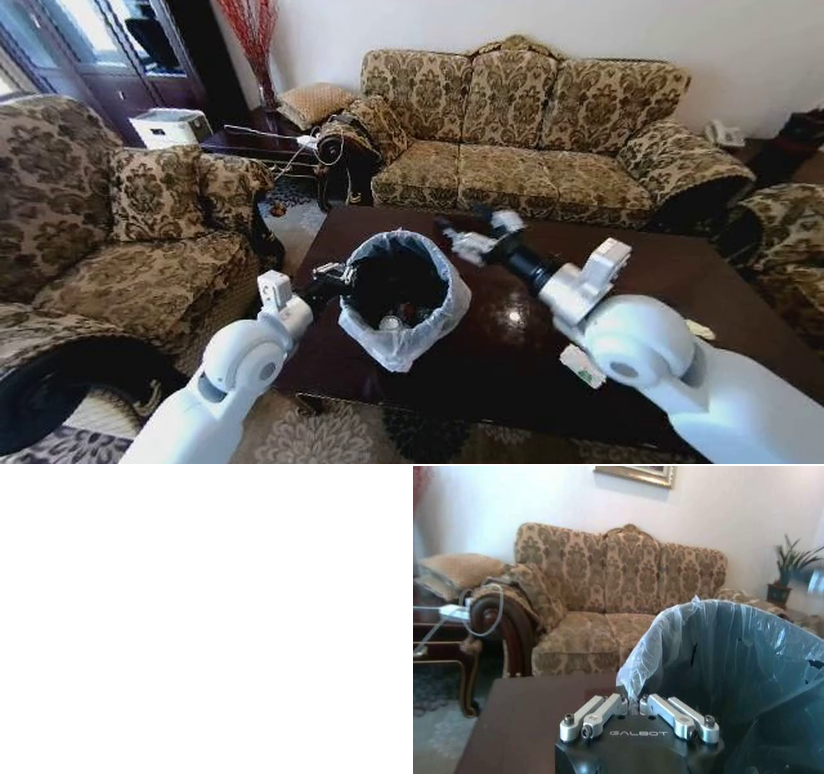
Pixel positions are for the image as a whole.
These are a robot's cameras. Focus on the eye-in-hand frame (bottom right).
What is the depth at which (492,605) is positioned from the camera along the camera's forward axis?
1172 mm

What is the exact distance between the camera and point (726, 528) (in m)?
2.46

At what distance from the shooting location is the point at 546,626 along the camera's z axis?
1.36 metres

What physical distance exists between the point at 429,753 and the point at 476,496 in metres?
1.50

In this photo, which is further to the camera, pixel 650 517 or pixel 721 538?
pixel 721 538

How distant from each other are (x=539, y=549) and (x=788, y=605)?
10.484ft

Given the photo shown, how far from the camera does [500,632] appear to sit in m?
1.20

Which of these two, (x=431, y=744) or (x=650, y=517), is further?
(x=650, y=517)

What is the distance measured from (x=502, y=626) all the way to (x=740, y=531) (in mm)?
2645

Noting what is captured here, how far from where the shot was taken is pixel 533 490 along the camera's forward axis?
1885 millimetres

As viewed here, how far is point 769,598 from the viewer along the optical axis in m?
2.61

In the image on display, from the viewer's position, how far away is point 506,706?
0.74 m

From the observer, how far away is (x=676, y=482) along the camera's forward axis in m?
2.20

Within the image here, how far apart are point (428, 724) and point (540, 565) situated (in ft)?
3.53

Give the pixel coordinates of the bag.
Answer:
(721, 659)

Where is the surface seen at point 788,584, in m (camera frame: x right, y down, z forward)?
(1.934, -0.317, 2.387)

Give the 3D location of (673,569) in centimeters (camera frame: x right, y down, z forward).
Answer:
(51.7, -37.9, 204.5)

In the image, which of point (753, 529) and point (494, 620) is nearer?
point (494, 620)
